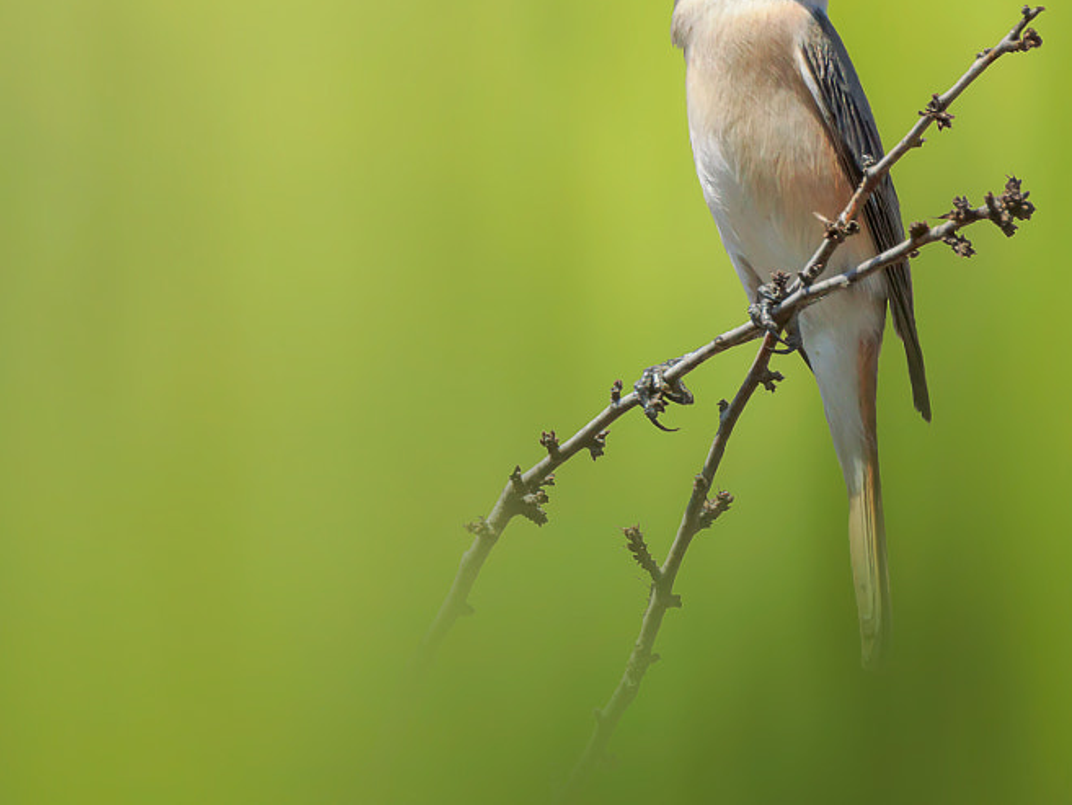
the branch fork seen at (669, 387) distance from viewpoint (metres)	0.301
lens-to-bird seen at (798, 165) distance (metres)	0.328
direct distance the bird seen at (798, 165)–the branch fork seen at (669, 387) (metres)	0.065
